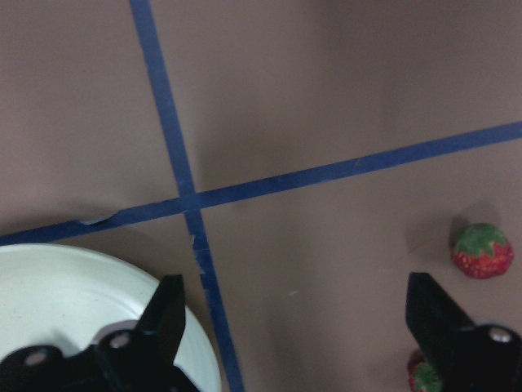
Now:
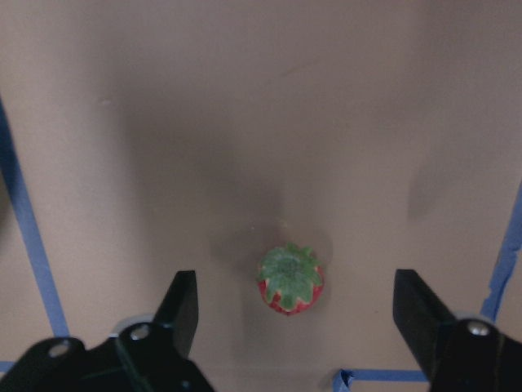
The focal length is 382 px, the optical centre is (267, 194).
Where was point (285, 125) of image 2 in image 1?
hidden
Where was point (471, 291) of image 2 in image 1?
out of view
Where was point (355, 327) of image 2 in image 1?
out of view
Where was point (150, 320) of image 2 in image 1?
on the gripper
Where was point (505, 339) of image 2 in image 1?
on the gripper
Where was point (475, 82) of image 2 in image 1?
out of view
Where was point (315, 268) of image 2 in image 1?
hidden
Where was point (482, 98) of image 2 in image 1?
out of view
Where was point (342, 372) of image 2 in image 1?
out of view
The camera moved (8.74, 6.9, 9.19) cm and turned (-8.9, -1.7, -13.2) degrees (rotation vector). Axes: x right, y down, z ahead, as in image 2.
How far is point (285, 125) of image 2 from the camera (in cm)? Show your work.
In image 1: hidden, so can't triangulate
Estimated depth ~ 16.2 cm
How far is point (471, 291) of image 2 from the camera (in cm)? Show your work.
In image 1: out of view, so can't triangulate
Estimated depth ~ 19.6 cm
